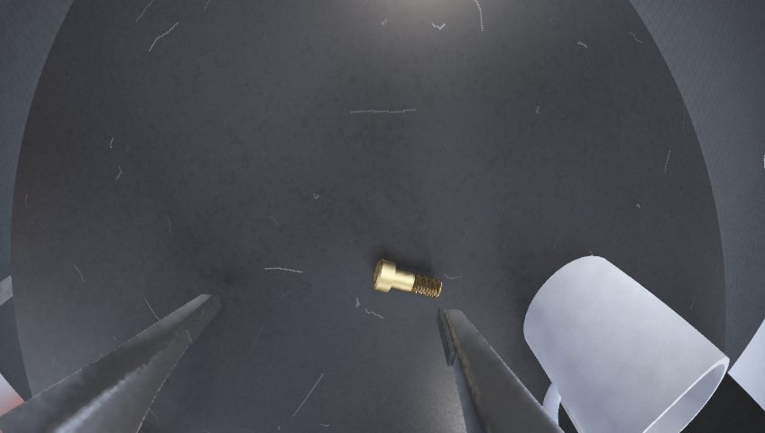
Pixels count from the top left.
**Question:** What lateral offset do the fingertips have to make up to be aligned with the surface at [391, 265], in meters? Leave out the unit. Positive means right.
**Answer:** +0.028

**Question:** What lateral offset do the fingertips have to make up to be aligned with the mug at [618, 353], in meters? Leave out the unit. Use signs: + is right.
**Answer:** +0.109

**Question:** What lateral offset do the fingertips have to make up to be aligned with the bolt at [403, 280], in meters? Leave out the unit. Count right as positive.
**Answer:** +0.033

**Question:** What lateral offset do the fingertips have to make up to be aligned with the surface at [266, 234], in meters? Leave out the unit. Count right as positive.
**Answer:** -0.023

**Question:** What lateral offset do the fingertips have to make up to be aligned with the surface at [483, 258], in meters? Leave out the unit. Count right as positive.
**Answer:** +0.068

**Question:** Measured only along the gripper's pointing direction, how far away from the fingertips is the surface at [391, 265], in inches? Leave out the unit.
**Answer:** 0.2

